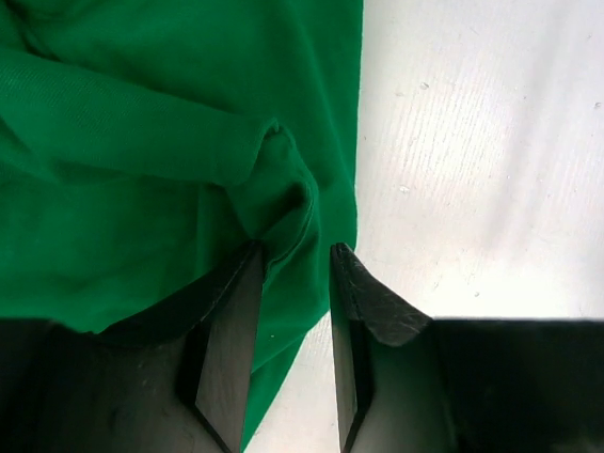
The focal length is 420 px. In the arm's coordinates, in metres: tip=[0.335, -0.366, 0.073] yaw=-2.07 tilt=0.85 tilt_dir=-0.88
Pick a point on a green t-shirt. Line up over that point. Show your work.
Green t-shirt: pixel (165, 87)
Going straight down, the gripper lands at: (284, 245)
Gap right in the picture ≈ -0.040 m
Gap up in the picture ≈ 0.057 m
Picture right, in the arm's axes = (cos(yaw), sin(yaw)) = (cos(-2.07), sin(-2.07)) = (-0.479, -0.878)
Picture up, in the arm's axes = (-sin(yaw), cos(yaw)) = (0.878, -0.479)
Move = gap right × picture right + gap up × picture up = -0.040 × (-0.479, -0.878) + 0.057 × (0.878, -0.479) = (0.069, 0.008) m
New position = tip + move = (0.335, -0.366) + (0.069, 0.008) = (0.404, -0.358) m
Length of the move = √(0.069² + 0.008²) = 0.069 m
Already lined up (within 0.02 m)? 0.069 ≥ 0.02, so no
